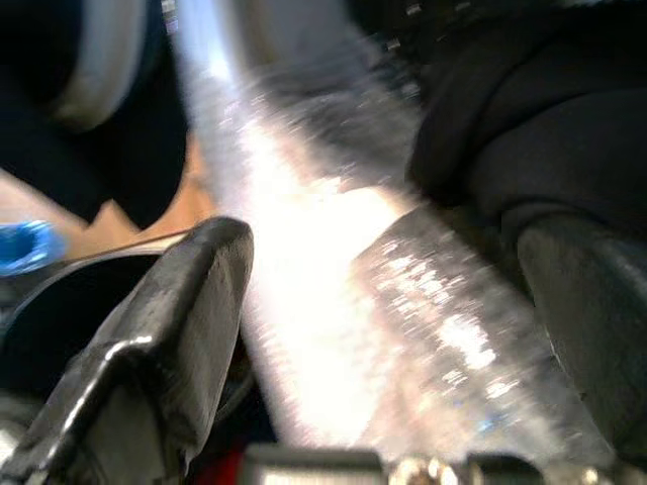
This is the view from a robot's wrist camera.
the point at 578,336 observed depth	0.076 m
depth of the point at 613,233	0.070 m
the point at 585,343 → the point at 613,233 length	0.020 m
farther of the point at 118,32 and the point at 449,302	the point at 118,32
the point at 578,336 ↔ the point at 118,32 distance	0.324 m
estimated depth of the point at 585,343	0.074 m
depth to the point at 273,134	0.196 m
camera depth of the point at 261,29	0.234 m
